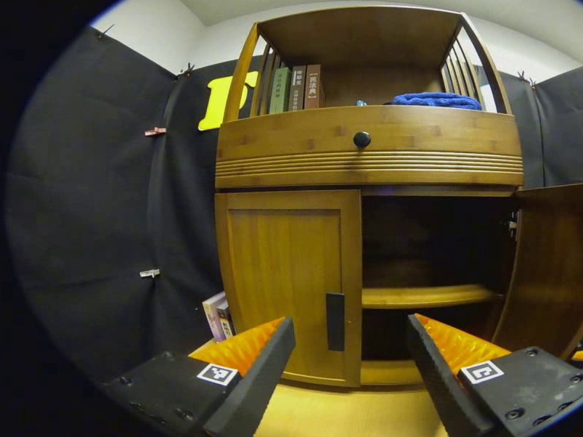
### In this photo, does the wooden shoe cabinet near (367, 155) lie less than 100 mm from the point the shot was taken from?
no

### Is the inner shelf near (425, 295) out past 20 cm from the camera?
yes

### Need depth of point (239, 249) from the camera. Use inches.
17.4 in

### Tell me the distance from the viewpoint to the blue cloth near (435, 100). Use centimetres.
34.6 cm

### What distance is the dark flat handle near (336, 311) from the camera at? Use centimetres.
35.3 cm

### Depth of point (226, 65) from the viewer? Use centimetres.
91.1 cm

